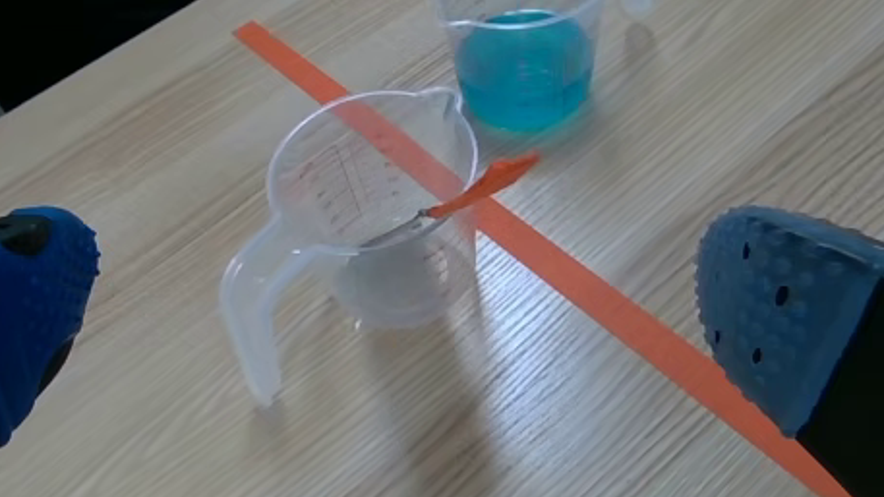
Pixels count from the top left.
Picture-wise, does getting the strip to the blue liquid require moving it down or up?
a: up
b: down
Answer:
a
Which direction in the image, down or up, should the measuring cup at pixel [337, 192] be moved toward the strip?
a: down
b: up
Answer:
a
Is the blue liquid less than 20 centimeters wide?
a: Yes
b: No
Answer:
a
Which direction, right or left, gets the strip over to the blue liquid?
a: right
b: left
Answer:
b
in this photo, which way does the measuring cup have to slide to end up at the blue liquid: right or left?
a: left
b: right
Answer:
b
